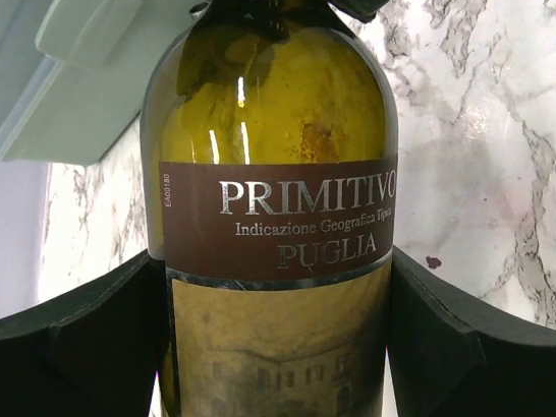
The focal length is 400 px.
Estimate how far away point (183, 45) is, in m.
0.100
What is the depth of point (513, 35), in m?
0.241
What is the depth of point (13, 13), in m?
0.335
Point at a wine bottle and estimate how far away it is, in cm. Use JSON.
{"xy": [268, 119], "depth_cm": 8.8}
